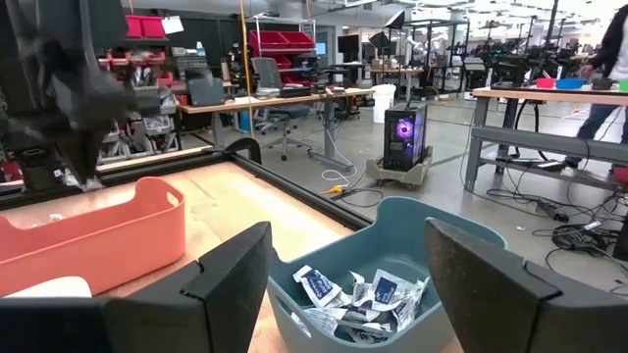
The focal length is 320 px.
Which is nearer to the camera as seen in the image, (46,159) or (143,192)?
(143,192)

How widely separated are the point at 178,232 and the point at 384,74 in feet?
18.673

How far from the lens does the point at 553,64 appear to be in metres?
2.303

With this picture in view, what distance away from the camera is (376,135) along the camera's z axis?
179.54 inches

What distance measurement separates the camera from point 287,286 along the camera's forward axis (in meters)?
0.308

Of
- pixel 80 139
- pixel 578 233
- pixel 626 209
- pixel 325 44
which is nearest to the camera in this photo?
pixel 80 139

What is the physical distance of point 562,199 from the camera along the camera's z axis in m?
2.454

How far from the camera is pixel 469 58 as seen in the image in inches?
201.59

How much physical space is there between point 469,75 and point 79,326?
647.0 cm

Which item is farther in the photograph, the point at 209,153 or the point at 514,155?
the point at 514,155

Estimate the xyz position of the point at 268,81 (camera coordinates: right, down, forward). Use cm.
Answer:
(-51.4, -108.0, 350.5)

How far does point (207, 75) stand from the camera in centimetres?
244.8

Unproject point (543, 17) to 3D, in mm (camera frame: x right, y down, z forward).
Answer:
(3345, -2373, 4577)

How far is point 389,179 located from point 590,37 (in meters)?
3.575

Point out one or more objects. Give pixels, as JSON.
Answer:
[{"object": "teal tray", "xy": [422, 221]}]

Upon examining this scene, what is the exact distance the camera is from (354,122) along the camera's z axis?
5.314m

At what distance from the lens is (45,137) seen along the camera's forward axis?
31.5 cm

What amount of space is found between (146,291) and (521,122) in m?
4.282
